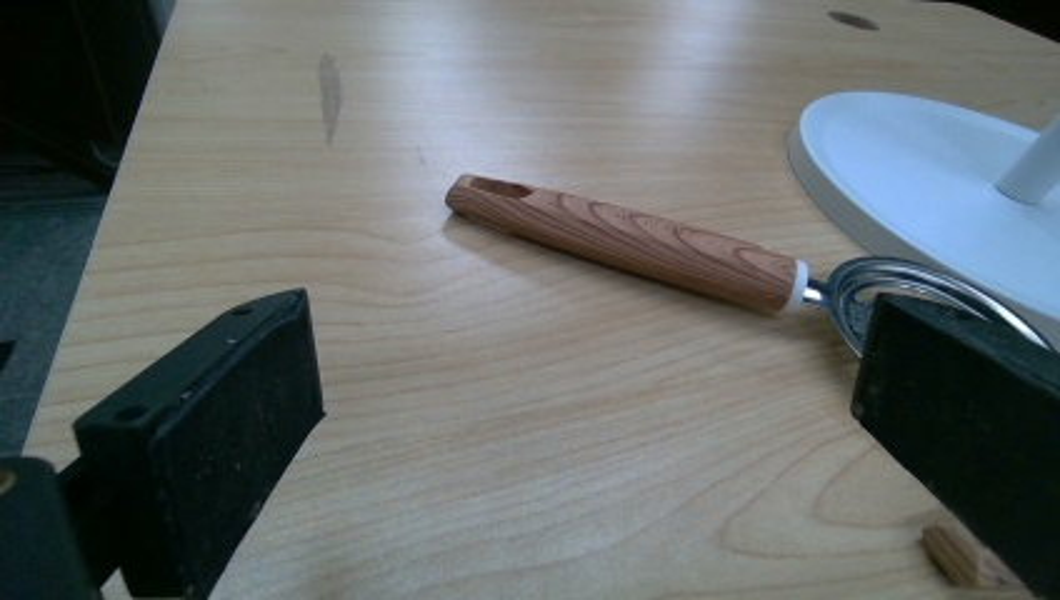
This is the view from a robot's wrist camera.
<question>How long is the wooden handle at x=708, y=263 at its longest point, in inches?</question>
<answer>Roughly 4.7 in.</answer>
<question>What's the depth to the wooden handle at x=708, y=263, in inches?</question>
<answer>Roughly 6.7 in.</answer>
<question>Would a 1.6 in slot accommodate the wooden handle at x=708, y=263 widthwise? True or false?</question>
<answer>True.</answer>
